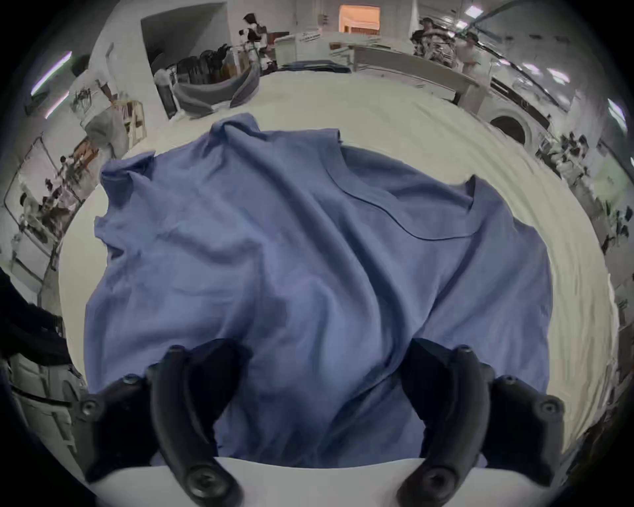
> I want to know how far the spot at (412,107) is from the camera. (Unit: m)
Approximately 0.26 metres
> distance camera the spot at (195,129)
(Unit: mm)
Approximately 219 millimetres
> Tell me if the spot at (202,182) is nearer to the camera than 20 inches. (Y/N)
Y
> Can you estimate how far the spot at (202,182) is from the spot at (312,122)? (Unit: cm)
Approximately 15 centimetres
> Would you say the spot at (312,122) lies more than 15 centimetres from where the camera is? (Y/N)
Y
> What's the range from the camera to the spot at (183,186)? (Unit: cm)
Approximately 18 centimetres
